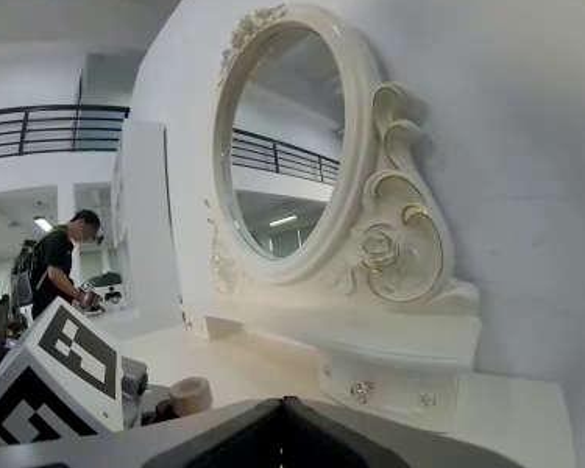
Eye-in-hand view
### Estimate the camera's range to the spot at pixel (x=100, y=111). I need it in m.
~2.805 meters

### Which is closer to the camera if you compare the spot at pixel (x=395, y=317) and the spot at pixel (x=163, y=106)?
The spot at pixel (x=395, y=317)

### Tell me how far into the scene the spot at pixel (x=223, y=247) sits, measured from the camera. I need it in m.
~0.658 meters

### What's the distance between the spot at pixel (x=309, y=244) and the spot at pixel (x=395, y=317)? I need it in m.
~0.187 meters

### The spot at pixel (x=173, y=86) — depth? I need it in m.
~1.196 meters

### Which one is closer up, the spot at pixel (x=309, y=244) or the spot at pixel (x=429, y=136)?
The spot at pixel (x=429, y=136)

